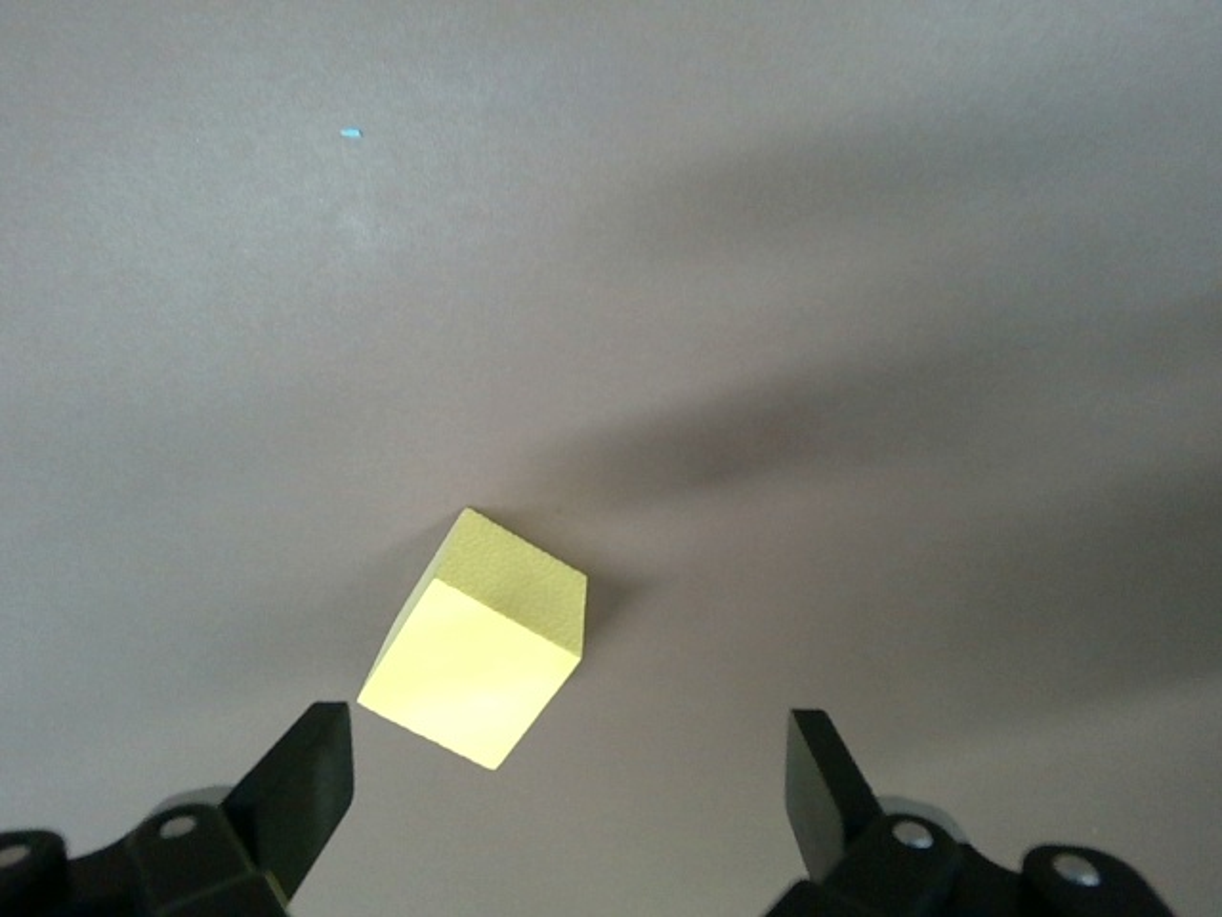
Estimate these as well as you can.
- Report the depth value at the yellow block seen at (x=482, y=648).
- 26.3 cm
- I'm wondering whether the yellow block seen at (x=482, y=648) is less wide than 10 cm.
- Yep
